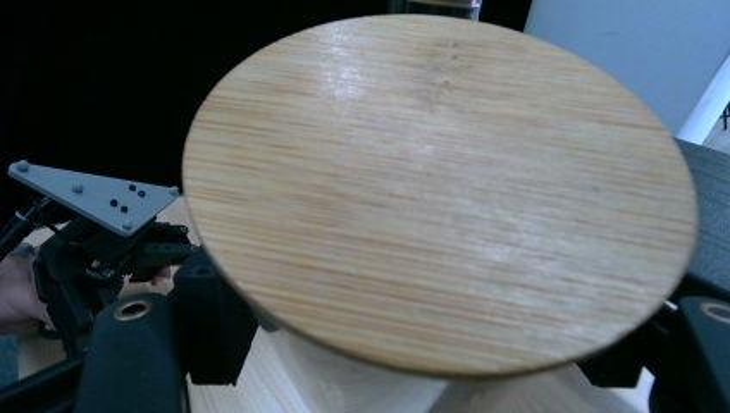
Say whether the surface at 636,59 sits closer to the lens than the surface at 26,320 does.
no

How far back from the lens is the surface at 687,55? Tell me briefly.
Maybe 130.3cm.

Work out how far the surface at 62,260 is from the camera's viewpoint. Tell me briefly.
Approximately 24.4cm.

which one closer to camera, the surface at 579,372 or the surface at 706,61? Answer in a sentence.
The nearer one is the surface at 579,372.

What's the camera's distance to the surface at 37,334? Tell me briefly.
About 32.4cm.

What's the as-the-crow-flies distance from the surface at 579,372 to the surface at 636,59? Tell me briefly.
approx 149.7cm

